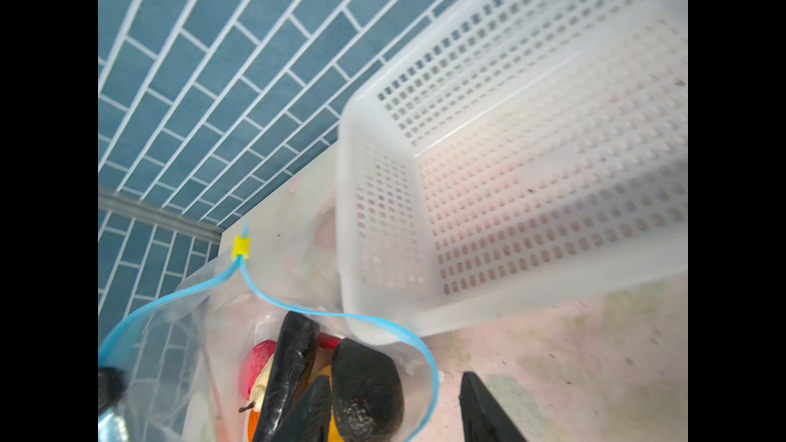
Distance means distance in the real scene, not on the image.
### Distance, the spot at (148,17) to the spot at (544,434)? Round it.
~61 centimetres

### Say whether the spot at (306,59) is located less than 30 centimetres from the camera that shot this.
no

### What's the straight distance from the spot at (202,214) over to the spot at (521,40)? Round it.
That's roughly 77 centimetres.

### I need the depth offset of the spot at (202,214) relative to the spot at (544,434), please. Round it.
The gap is 50 centimetres.

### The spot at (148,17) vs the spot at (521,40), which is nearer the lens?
That's the spot at (521,40).

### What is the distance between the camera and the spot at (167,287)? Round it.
Around 61 centimetres.

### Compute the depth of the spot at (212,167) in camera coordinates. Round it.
Estimated at 58 centimetres.

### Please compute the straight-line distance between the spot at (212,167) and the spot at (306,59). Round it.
I'd say 32 centimetres.

